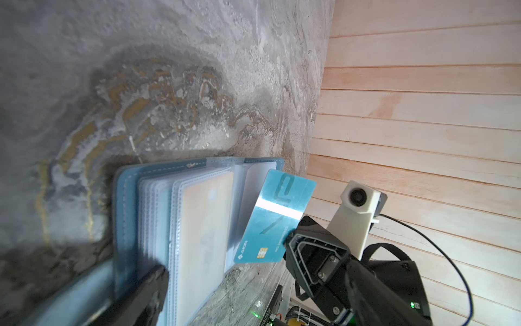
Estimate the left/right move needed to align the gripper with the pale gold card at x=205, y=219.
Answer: 3.1 cm left
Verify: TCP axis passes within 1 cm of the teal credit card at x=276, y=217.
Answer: no
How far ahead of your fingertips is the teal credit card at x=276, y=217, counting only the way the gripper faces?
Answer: 6.2 cm
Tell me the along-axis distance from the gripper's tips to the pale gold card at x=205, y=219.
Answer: 3.1 cm
